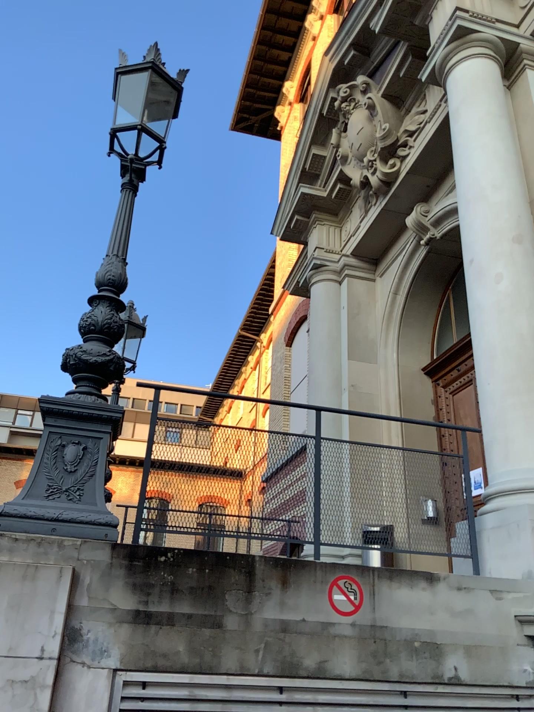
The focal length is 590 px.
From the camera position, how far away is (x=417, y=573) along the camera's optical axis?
3293 millimetres

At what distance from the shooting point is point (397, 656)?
9.97 ft

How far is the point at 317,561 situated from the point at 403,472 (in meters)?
0.99

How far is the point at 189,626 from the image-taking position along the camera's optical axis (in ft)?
9.31

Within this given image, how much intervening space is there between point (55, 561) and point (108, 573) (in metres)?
0.25

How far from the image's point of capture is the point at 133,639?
2.75 metres

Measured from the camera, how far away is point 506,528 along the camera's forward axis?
3.77 metres

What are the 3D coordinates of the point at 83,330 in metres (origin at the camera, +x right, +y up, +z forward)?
(-1.10, 0.11, 3.55)

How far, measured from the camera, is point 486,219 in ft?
16.0

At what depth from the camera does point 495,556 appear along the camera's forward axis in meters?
3.78

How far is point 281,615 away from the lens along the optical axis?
2.96 metres

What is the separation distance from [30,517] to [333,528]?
177 cm

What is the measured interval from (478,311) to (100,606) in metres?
3.44

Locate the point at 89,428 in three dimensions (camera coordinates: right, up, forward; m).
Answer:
(-0.99, -0.45, 3.30)

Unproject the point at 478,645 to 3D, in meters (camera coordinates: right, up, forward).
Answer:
(1.14, -1.60, 3.16)

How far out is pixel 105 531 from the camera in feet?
9.77

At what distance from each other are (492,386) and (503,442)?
1.50ft
